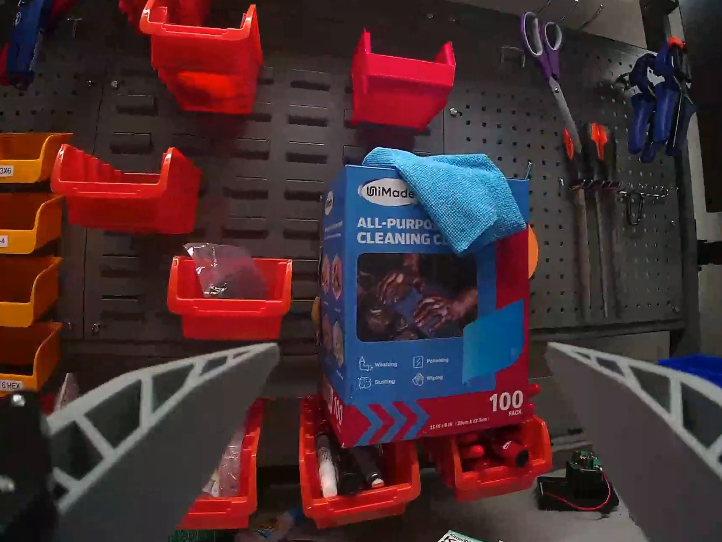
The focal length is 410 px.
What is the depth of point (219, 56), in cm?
37.1
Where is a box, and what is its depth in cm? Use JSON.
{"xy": [425, 329], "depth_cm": 35.5}
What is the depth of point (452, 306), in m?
0.36
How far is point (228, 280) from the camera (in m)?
0.39
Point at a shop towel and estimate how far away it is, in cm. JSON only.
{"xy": [466, 195], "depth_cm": 35.0}
